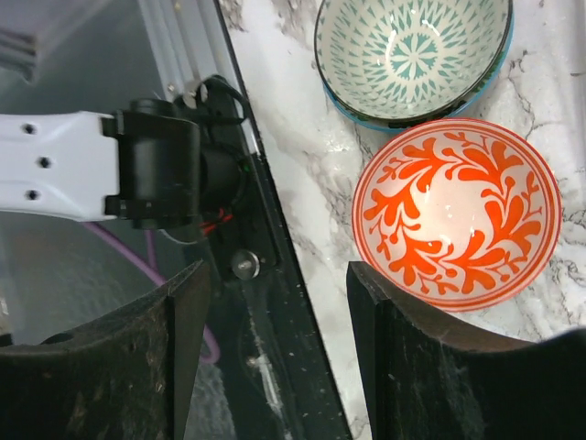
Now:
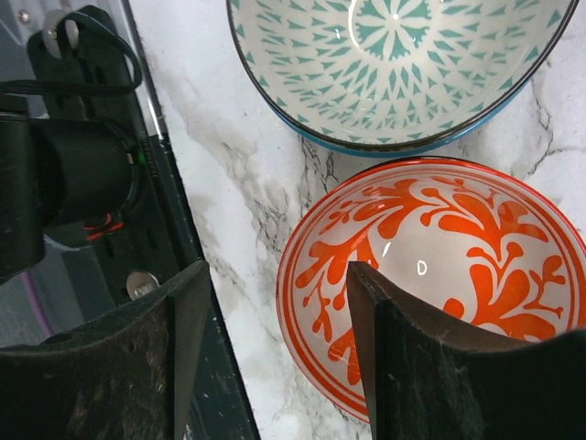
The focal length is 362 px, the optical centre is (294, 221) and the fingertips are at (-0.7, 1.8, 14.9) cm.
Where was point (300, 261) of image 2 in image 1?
[365, 201]
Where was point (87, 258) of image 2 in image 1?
[202, 247]
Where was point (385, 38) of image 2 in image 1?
[410, 67]
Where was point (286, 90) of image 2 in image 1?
[350, 97]
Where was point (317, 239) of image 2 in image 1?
[375, 187]
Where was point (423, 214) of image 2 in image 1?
[446, 171]
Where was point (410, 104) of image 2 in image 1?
[429, 101]
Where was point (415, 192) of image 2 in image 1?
[438, 154]
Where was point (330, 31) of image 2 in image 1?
[374, 67]
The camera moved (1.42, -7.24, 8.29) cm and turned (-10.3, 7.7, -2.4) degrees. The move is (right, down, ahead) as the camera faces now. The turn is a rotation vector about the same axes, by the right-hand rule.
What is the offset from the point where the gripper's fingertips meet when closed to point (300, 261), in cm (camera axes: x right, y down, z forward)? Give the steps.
Same point in image 1: (365, 201)
Lens distortion: small
With the camera's turn undone = (365, 201) rotated by (10.3, -7.7, 2.4) degrees = (319, 137)
Shift in y = 137 - 261 = -124 px
Pixels from centre = 137 - 221 = -84 px
Depth = (focal length * move down - pixels from centre * move ahead) / shift = (362 * (-7.24) - (-84) * 8.29) / (-124) = (-2620.88 - (-696.36)) / (-124) = -1924.52 / (-124) = 15.5 cm
Right of the camera = (x - centre x) * depth / focal length = (300 - 294) * 15.5 / 362 = 0.3 cm
Down from the camera = (y - centre y) * depth / focal length = (261 - 221) * 15.5 / 362 = 1.7 cm
From the fingertips = (right, down, depth) - fingertips = (0.3, 1.7, 15.5) - (-0.7, 1.8, 14.9) = (1.0, -0.1, 0.6) cm
Is that point where the fingertips would close? yes
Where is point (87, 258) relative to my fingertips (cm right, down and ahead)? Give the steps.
Same point in image 1: (202, 247)
Lens distortion: small
With the camera's turn undone = (202, 247) rotated by (10.3, -7.7, 2.4) degrees = (148, 176)
Shift in y = 176 - 258 = -82 px
Pixels from centre = 176 - 221 = -45 px
Depth = (focal length * move down - pixels from centre * move ahead) / shift = (362 * (-7.24) - (-45) * 8.29) / (-82) = (-2620.88 - (-373.05)) / (-82) = -2247.83 / (-82) = 27.4 cm
Right of the camera ~ -15.9 cm
Down from the camera ~ 2.8 cm
From the fingertips = (right, down, depth) - fingertips = (-15.9, 2.8, 27.4) - (-0.7, 1.8, 14.9) = (-15.2, 1.0, 12.5) cm
Is that point where the fingertips would close? no
